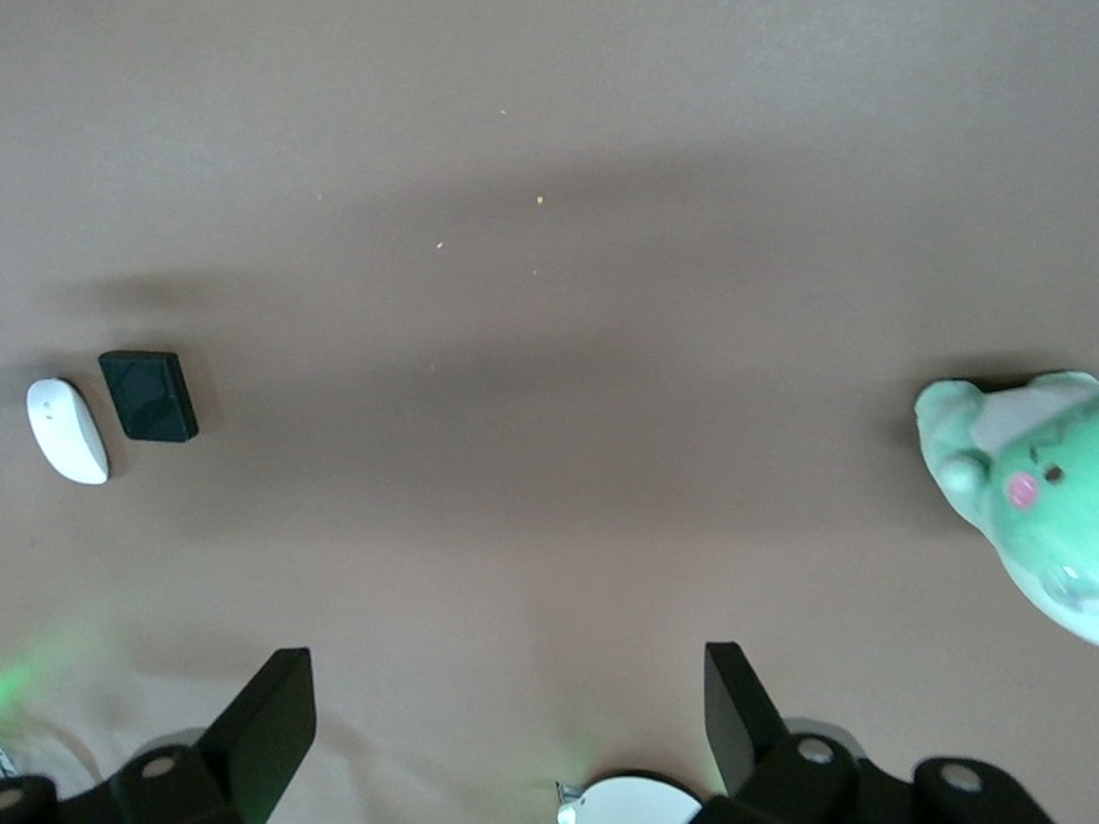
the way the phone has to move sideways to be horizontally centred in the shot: right.
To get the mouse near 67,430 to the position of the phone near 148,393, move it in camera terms 10.6 centimeters right, 3.3 centimeters up and 4.6 centimeters back.
